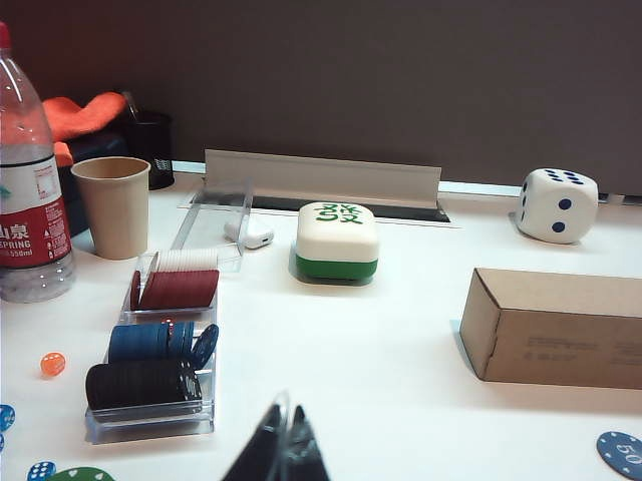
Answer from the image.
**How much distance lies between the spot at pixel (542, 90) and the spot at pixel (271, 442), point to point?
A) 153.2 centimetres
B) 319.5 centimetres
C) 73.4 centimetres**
C

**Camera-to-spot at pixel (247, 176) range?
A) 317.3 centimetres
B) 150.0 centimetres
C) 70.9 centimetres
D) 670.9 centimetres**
C

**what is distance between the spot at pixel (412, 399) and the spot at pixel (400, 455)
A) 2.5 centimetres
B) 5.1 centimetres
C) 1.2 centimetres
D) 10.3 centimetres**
B

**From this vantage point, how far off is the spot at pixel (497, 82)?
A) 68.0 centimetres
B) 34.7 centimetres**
A

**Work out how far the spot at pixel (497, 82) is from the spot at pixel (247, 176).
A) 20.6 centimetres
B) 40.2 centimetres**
B

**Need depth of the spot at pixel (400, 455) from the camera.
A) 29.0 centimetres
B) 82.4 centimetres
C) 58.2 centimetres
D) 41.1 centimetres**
A

